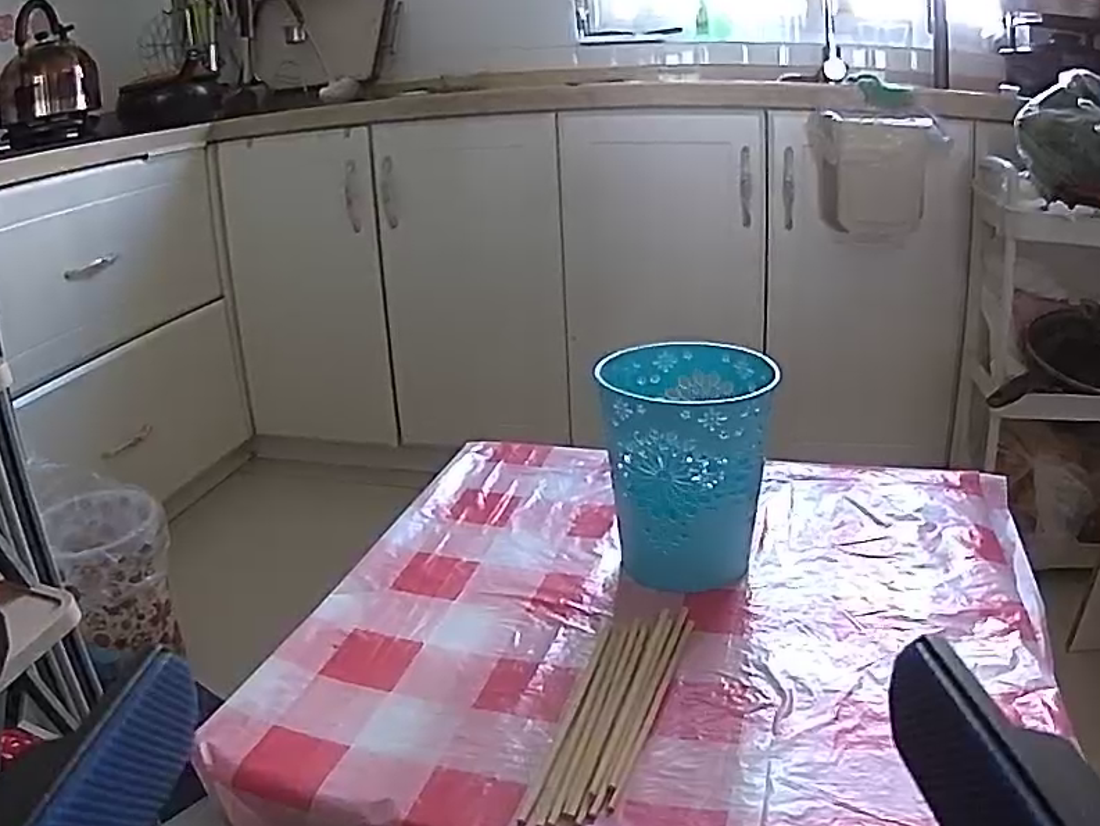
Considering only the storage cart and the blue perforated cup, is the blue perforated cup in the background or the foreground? The foreground
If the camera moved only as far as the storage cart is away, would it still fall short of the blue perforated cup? No
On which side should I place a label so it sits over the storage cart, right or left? Right
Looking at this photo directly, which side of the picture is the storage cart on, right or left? Right
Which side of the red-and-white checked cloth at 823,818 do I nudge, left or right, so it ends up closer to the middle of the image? Right
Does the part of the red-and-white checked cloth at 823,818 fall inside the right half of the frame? Yes
